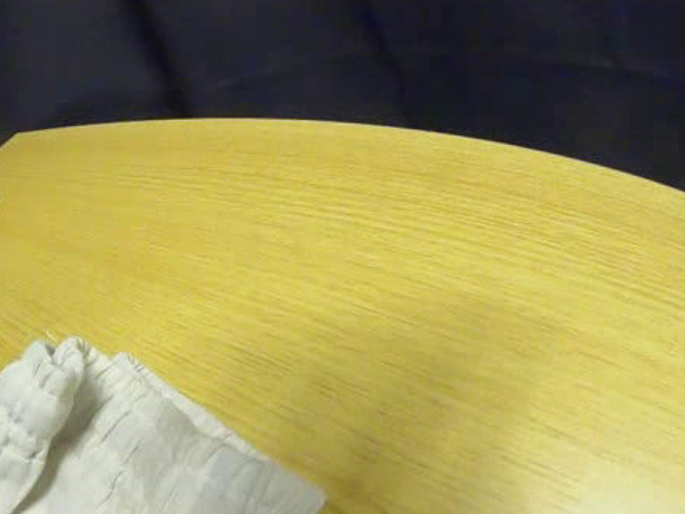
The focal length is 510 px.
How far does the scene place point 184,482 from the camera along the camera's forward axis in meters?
0.128

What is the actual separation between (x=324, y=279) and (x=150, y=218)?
123 mm

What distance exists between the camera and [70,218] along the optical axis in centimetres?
29.7

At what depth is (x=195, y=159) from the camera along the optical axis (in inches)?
11.90

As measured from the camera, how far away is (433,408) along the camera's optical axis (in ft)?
0.497

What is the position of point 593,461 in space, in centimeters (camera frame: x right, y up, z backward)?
(8.2, -6.1, -12.8)

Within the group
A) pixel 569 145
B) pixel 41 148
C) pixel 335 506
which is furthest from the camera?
pixel 569 145

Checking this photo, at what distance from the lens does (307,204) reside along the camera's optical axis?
0.240m

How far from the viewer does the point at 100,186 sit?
31.8 cm

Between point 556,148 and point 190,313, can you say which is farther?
point 556,148

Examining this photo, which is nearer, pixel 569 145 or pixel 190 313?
pixel 190 313

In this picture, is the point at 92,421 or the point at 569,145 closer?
the point at 92,421

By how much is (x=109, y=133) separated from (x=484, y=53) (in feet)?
1.416

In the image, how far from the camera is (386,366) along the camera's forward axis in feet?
0.547

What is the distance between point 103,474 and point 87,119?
542 mm

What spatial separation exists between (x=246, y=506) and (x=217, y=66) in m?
0.553

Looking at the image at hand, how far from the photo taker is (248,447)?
15.0 centimetres

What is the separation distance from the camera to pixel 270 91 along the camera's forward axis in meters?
0.575

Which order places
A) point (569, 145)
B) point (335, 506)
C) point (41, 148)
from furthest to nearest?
point (569, 145), point (41, 148), point (335, 506)

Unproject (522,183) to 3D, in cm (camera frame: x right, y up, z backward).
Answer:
(8.5, 4.2, -22.2)

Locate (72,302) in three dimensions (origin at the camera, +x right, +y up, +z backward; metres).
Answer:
(-0.138, -0.023, -0.230)

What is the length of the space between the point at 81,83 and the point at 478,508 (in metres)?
0.614

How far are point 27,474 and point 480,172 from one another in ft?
0.794
